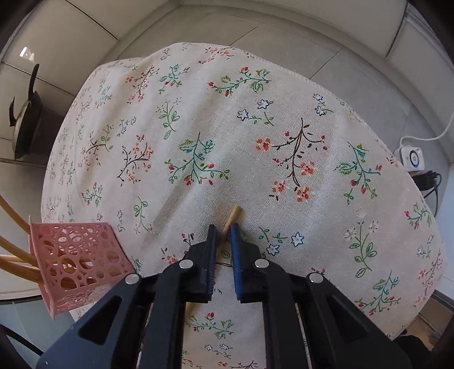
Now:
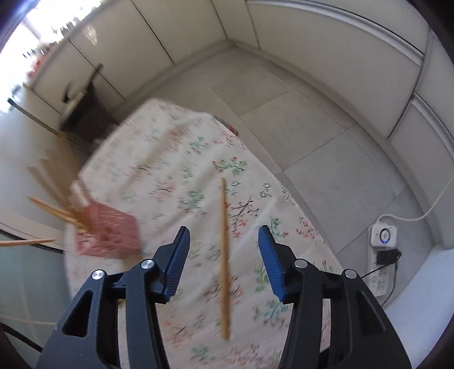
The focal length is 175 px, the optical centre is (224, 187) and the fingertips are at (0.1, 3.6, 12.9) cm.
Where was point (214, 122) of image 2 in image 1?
[190, 45]
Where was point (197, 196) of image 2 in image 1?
[199, 147]
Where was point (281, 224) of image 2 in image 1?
[369, 154]
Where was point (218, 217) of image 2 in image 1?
[253, 172]
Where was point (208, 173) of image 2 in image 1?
[205, 105]
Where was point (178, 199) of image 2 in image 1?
[167, 165]
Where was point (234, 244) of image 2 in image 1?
[304, 213]
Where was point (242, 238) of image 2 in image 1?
[316, 197]
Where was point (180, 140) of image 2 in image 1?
[144, 83]
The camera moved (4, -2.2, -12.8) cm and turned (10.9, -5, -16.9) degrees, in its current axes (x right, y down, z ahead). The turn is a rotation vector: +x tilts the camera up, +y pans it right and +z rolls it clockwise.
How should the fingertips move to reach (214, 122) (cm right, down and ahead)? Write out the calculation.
Match in image 1: (190, 45)
Lens distortion: too large to triangulate
Depth by eye: about 32.3 cm
Right of the camera: about -1.8 cm
Down from the camera: about -12.6 cm
From the fingertips = (right, down, depth) - fingertips = (-1.8, -12.6, 32.3) - (0.1, 3.6, 12.9) = (-1.9, -16.2, 19.4) cm
If I closed now, would that point be between the fingertips? no
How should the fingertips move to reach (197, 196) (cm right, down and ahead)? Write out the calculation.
Match in image 1: (199, 147)
Lens distortion: small
Without the rotation = (199, 147) rotated by (-10.9, 5, 16.9) degrees = (222, 178)
Shift in x = 222 - 197 = 25 px
Pixels from centre = 222 - 224 = -2 px
Depth = (focal length * move right - pixels from centre * move ahead) / shift = (175 * 4 - (-2) * (-12.8)) / 25 = (700 - 25.6) / 25 = 674.4 / 25 = 27.0 cm
Right of the camera = (x - centre x) * depth / focal length = (197 - 224) * 27.0 / 175 = -4.2 cm
Down from the camera = (y - centre y) * depth / focal length = (196 - 187) * 27.0 / 175 = 1.4 cm
From the fingertips = (right, down, depth) - fingertips = (-4.2, 1.4, 27.0) - (0.1, 3.6, 12.9) = (-4.3, -2.2, 14.1) cm
If I closed now, would that point be between the fingertips? no
